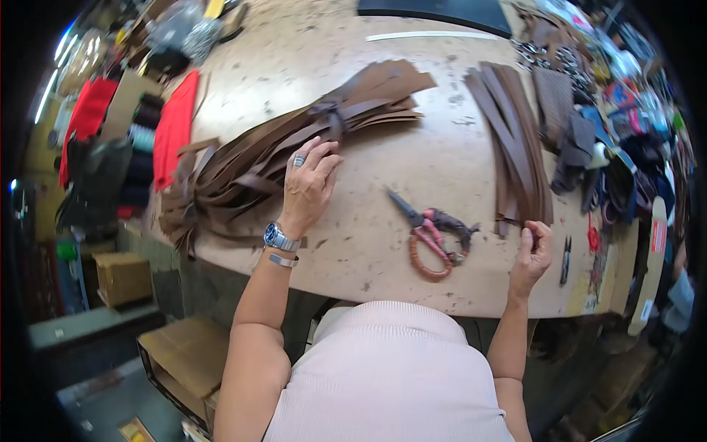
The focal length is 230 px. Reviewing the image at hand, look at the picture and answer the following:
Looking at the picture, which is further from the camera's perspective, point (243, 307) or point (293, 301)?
point (293, 301)

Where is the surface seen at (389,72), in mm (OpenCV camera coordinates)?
(58, -284, 354)

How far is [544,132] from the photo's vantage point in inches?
11.87

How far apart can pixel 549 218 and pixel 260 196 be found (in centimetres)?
52.0

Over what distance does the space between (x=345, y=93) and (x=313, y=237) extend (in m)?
0.262

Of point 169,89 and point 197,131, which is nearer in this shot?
point 197,131

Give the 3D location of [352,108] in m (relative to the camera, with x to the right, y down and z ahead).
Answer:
(-0.010, -0.193, 0.344)

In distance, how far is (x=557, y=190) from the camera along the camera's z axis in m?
0.316

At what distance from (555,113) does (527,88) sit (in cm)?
8.3

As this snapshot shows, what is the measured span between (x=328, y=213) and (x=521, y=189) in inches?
13.72

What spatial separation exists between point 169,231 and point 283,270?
0.400 m

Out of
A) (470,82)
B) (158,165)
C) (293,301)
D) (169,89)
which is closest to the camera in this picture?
(470,82)

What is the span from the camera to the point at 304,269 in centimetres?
40.6

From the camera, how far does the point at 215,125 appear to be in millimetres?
437

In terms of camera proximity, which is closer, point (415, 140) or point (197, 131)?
point (415, 140)

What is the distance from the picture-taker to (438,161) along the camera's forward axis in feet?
1.214

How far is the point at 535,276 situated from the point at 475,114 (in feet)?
1.007

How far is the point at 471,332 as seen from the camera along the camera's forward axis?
423mm

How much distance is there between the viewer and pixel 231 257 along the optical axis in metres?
0.421

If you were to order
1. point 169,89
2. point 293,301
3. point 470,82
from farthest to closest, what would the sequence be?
point 293,301
point 169,89
point 470,82

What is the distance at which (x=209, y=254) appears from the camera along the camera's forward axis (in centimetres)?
43.1

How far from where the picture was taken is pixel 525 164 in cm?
30.4

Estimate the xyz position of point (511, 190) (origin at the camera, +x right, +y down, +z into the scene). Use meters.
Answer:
(0.271, -0.058, 0.331)
